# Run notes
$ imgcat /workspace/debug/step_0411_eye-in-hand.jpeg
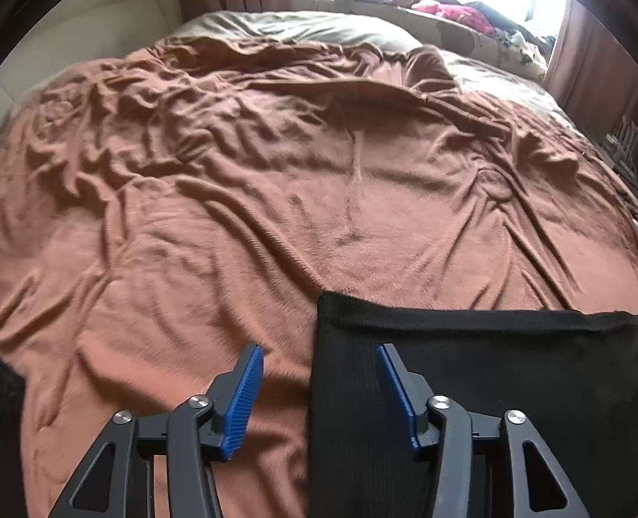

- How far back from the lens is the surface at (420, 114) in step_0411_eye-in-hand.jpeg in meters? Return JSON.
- {"value_m": 0.33}
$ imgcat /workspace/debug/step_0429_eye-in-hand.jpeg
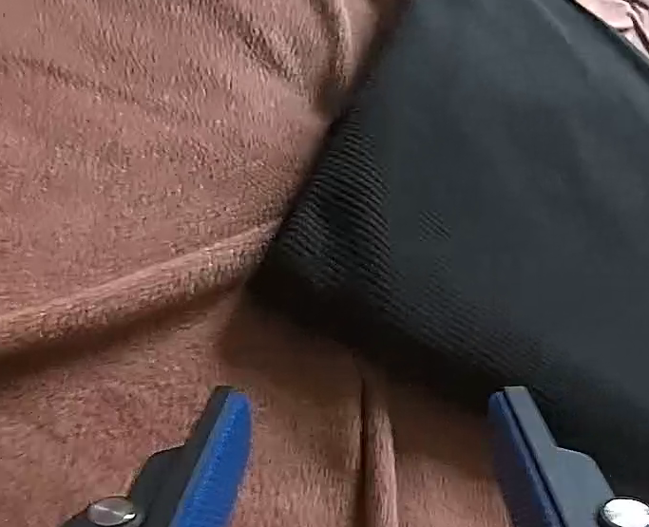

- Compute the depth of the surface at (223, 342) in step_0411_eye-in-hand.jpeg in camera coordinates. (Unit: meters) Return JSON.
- {"value_m": 0.16}
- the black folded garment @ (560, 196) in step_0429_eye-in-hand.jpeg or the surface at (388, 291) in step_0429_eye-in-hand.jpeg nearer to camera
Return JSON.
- {"value": "surface at (388, 291) in step_0429_eye-in-hand.jpeg"}
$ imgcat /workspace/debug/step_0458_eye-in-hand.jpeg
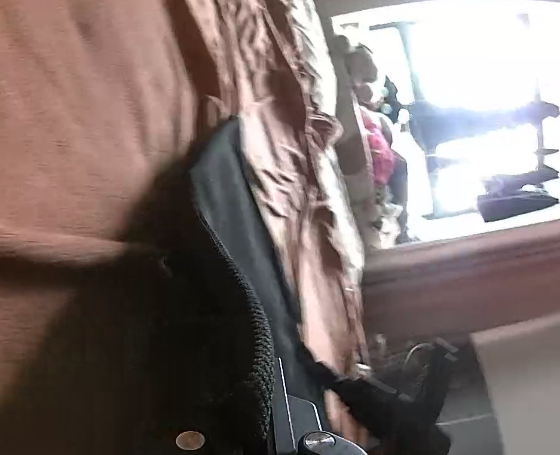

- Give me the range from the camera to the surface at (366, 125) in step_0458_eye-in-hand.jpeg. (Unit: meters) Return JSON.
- {"value_m": 1.82}
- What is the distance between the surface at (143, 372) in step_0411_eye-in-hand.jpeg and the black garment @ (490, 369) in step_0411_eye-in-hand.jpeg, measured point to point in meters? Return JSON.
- {"value_m": 0.23}
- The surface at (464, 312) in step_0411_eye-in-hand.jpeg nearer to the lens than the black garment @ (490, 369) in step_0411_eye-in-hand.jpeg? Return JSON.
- {"value": false}
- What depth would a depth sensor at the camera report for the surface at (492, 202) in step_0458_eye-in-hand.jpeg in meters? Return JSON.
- {"value_m": 2.07}
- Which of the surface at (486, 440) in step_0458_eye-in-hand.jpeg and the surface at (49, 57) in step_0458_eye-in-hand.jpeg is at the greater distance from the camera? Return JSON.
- {"value": "surface at (486, 440) in step_0458_eye-in-hand.jpeg"}
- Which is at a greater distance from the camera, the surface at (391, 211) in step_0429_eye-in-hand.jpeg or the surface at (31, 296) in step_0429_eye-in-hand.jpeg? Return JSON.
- {"value": "surface at (391, 211) in step_0429_eye-in-hand.jpeg"}
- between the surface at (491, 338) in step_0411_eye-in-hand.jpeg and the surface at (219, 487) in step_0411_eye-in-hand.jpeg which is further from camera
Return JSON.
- {"value": "surface at (491, 338) in step_0411_eye-in-hand.jpeg"}
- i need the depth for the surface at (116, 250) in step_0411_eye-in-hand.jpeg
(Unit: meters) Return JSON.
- {"value_m": 0.20}
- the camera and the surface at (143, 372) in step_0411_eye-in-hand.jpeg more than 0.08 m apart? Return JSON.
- {"value": true}
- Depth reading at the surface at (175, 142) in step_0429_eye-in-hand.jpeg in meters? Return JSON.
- {"value_m": 0.17}
